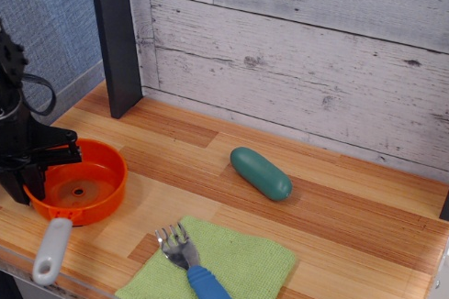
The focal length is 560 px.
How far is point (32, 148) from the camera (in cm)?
44.5
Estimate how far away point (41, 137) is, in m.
0.452
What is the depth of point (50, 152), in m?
0.466
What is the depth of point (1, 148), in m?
0.435
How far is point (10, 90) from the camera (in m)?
0.406
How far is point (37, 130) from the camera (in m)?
0.455
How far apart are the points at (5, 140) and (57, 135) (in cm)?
4.2
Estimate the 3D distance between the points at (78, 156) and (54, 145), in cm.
2.5
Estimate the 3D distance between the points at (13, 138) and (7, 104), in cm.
3.6
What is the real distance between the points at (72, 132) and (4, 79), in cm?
7.5
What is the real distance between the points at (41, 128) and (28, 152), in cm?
2.5
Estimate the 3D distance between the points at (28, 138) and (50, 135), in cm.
1.6
